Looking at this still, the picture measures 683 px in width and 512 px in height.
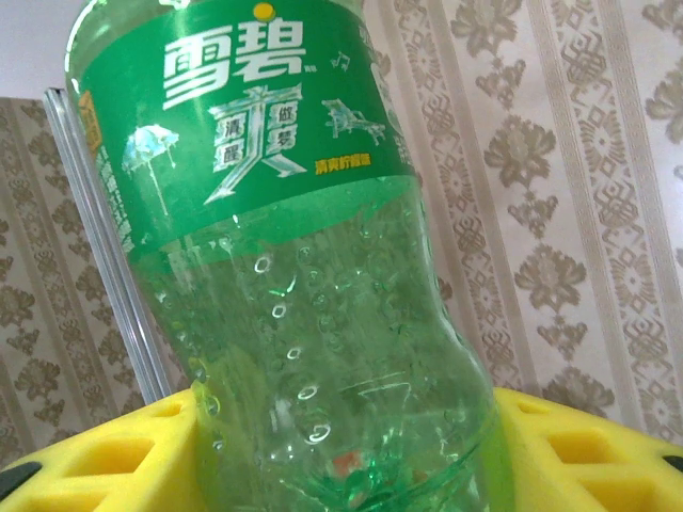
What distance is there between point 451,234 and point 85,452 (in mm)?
444

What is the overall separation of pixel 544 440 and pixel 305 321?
44 mm

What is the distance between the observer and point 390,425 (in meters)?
0.06

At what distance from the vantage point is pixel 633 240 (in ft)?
1.26

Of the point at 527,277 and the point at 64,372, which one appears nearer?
the point at 527,277

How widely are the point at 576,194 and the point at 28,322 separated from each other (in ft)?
2.83

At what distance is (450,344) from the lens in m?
0.07

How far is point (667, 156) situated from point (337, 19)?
403 millimetres

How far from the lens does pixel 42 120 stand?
0.80m

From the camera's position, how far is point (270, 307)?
62mm

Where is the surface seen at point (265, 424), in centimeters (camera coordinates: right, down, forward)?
(-1.2, 2.6, 6.3)

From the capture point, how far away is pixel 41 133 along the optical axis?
791mm

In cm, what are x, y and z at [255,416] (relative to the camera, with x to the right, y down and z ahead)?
(-1.4, 2.5, 6.4)

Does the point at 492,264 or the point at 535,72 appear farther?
the point at 492,264

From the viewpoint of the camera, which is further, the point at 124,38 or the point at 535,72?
the point at 535,72

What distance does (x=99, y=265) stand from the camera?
2.732 ft

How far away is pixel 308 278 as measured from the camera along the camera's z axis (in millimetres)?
62

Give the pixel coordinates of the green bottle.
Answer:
(288, 267)
